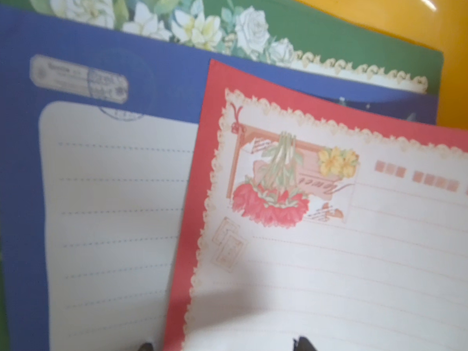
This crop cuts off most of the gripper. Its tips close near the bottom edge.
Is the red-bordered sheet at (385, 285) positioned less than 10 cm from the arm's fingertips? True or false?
true

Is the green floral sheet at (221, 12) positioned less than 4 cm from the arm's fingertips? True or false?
false

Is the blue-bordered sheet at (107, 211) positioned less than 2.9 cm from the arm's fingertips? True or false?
false

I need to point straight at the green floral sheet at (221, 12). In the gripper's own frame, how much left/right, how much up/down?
0.1 cm left / 10.0 cm up

